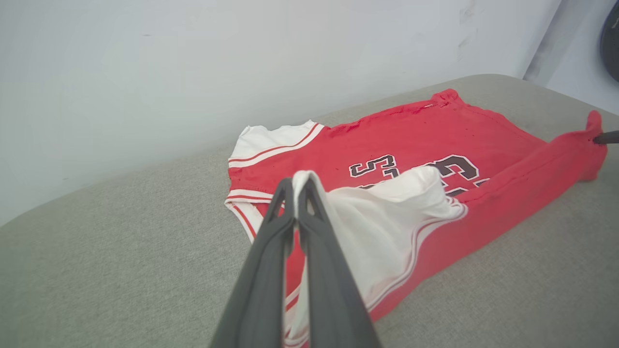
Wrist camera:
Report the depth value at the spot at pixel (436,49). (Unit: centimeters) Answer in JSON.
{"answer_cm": 70.5}

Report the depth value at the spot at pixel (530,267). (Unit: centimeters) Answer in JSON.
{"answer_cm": 21.6}

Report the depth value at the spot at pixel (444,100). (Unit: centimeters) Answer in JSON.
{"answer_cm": 45.4}

